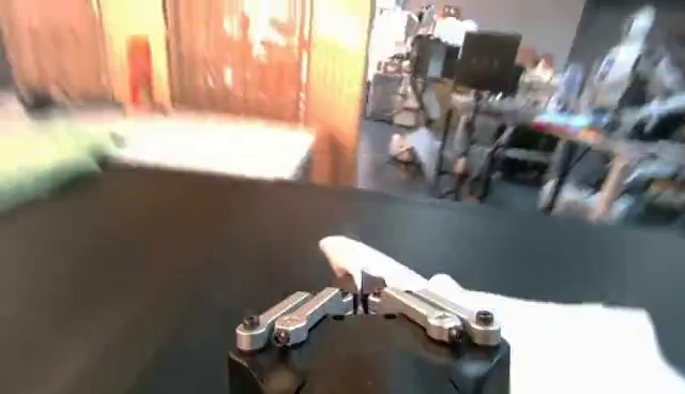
the surface at [151, 138] camera distance = 0.832 metres
farther from camera (the surface at [628, 91] vs the surface at [450, 129]) = The surface at [450, 129]
the surface at [242, 239] depth from viewpoint = 0.439 metres
the surface at [333, 118] depth from viewpoint = 1.140 metres
the surface at [657, 199] z-depth = 2.844 metres
